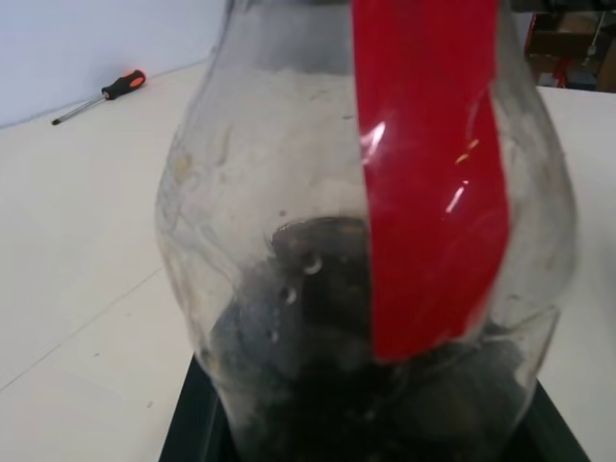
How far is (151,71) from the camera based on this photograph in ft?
2.073

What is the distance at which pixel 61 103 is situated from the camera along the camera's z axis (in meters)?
0.540

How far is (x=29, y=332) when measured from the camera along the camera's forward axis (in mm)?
223

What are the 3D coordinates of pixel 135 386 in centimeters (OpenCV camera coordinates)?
(-9.0, 8.0, 19.3)

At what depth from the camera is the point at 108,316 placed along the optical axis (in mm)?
230

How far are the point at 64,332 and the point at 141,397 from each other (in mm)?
74

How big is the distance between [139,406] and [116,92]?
52.0 cm

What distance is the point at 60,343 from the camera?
8.49 inches

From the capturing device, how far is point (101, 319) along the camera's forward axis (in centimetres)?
22.9

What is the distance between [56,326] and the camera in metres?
0.225

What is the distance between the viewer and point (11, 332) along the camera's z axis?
0.223 m

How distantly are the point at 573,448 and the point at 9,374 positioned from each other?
0.828ft

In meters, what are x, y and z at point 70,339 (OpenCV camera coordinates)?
(-0.140, 0.063, 0.218)

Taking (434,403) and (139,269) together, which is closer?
(434,403)

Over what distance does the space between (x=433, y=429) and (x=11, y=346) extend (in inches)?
9.87

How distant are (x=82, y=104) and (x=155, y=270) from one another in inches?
17.04

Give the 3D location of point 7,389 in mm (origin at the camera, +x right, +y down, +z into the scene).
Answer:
(-158, 83, 194)

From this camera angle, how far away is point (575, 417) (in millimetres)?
169
